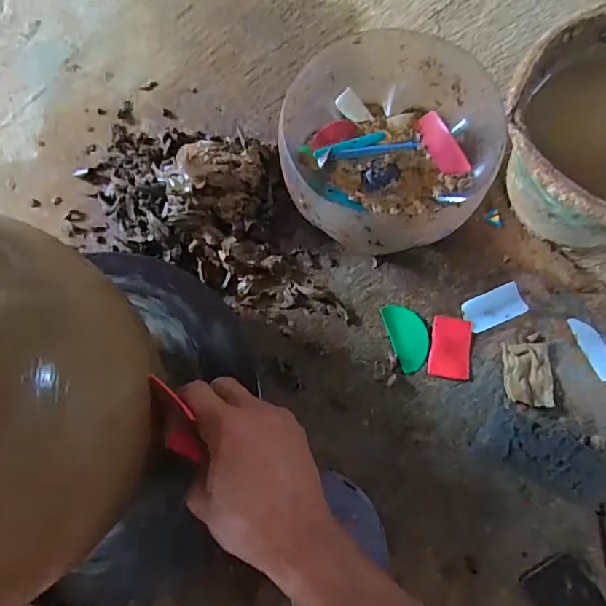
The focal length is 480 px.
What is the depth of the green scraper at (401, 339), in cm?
58.2
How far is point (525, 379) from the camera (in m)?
0.56
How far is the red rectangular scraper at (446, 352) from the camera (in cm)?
57.8
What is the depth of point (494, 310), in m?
0.58
